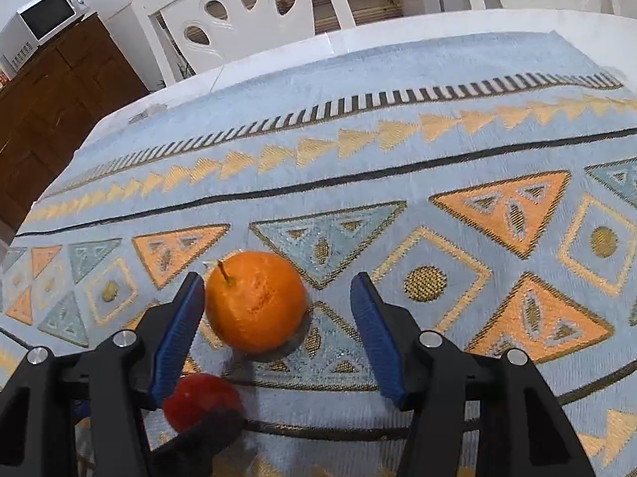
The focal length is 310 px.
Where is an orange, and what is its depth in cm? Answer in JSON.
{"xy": [256, 299], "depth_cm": 11.7}
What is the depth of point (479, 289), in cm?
11.0
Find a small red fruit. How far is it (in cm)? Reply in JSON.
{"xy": [200, 393], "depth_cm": 10.6}
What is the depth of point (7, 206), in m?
0.870
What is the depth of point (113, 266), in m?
0.210
